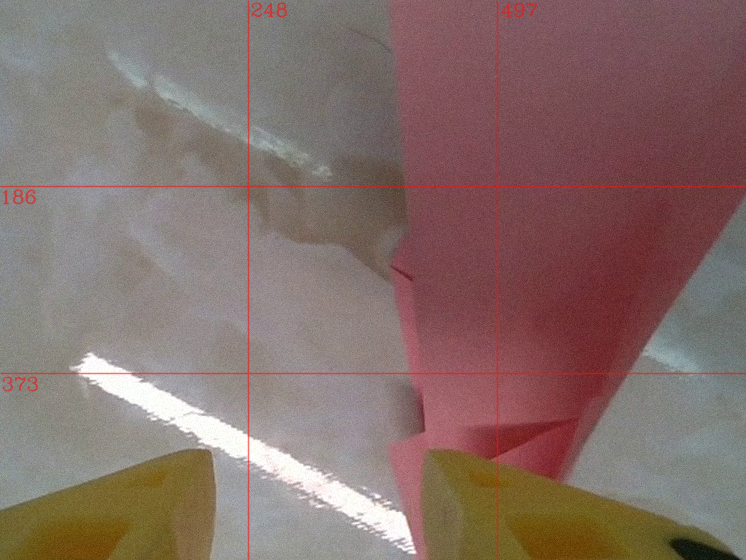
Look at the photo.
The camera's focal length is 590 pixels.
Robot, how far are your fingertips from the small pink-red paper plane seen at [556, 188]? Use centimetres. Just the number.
9.3
